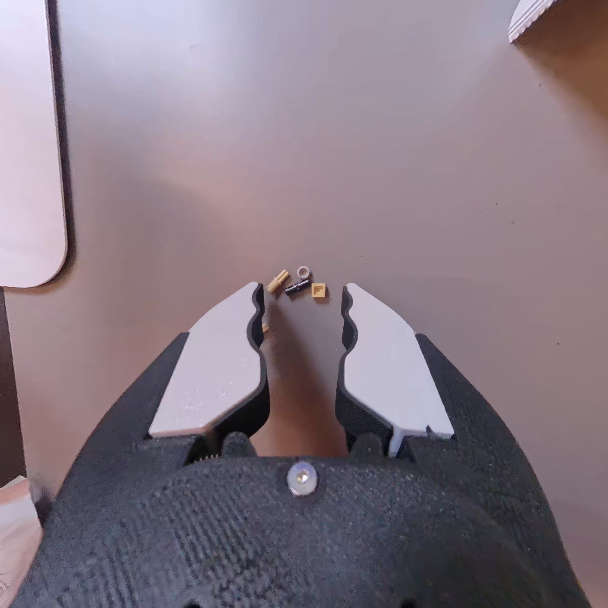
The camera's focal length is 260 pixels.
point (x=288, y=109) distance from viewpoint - 5.5 inches
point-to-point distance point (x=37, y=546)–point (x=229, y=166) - 10.7 inches
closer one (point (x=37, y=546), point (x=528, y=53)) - point (x=528, y=53)
